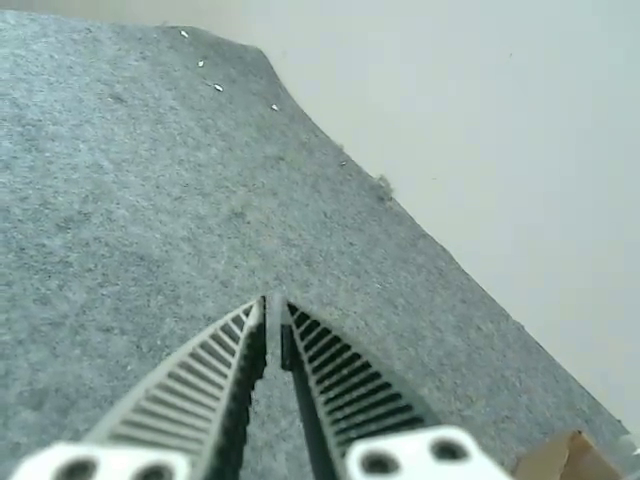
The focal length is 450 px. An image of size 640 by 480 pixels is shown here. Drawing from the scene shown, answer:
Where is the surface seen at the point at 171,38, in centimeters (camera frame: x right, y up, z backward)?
(-16.1, 22.0, -49.3)

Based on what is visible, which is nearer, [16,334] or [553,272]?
[16,334]

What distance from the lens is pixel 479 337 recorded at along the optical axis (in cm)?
42.6

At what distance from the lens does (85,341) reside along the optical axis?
230mm

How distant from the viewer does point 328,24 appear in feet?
1.68

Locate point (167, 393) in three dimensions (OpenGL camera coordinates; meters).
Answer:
(-0.030, -0.030, -0.089)

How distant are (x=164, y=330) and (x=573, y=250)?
0.38 metres

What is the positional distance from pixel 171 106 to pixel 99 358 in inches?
10.20

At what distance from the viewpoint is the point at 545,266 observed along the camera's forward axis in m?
0.46

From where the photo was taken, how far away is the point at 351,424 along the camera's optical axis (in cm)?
8.5

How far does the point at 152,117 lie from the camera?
1.265ft

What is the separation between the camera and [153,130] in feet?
1.23

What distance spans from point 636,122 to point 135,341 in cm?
42.6

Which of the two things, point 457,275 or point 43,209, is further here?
point 457,275

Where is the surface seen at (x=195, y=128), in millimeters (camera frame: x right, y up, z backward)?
(-112, 102, -409)

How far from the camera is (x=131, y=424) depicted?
80mm

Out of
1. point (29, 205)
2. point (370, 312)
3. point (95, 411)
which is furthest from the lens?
point (370, 312)

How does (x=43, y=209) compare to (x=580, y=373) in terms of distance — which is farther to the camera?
(x=580, y=373)

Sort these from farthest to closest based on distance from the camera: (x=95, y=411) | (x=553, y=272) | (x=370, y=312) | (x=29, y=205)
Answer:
(x=553, y=272)
(x=370, y=312)
(x=29, y=205)
(x=95, y=411)

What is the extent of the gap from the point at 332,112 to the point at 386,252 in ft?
0.65

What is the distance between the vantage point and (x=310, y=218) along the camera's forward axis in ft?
1.34

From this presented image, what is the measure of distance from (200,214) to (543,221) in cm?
32.9

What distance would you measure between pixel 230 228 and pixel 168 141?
97 mm
